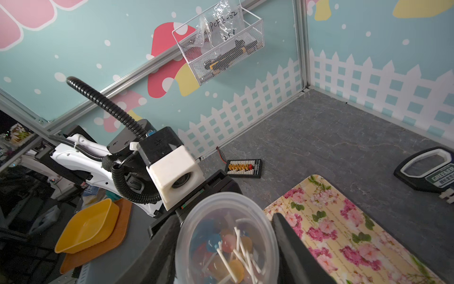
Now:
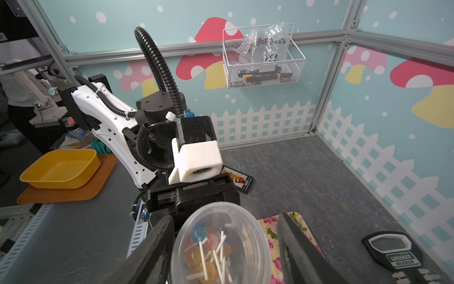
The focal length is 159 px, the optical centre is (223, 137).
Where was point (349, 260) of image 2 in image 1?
[386, 200]
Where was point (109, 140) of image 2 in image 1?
[107, 184]
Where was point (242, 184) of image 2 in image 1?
[253, 170]
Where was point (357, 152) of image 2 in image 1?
[358, 86]
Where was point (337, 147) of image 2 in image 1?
[336, 91]
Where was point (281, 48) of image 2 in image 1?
[235, 21]
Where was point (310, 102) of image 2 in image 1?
[291, 60]
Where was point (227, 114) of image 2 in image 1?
[215, 110]
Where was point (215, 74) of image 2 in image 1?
[185, 78]
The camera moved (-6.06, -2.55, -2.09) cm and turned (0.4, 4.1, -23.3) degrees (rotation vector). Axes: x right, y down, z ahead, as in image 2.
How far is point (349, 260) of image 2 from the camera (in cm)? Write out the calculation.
Match in image 1: (386, 200)
Lens distortion: small, but non-square pixels can throw off triangulation
Estimated depth ≈ 43.2 cm
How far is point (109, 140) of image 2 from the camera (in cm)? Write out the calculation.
Match in image 1: (107, 184)
Lens distortion: small
Corrected for the turn = (107, 184) rotated by (-0.4, -4.1, 23.3) degrees = (78, 133)
Disparity in x = 78 - 109 = -31 px
Pixels from centre = 78 - 223 = -145 px
Depth = (focal length · move right - pixels from centre · move ahead) / disparity = (159 · (-6.06) - (-145) · (-2.09)) / (-31) = (-963.54 - 303.05) / (-31) = -1266.59 / (-31) = 40.9 cm
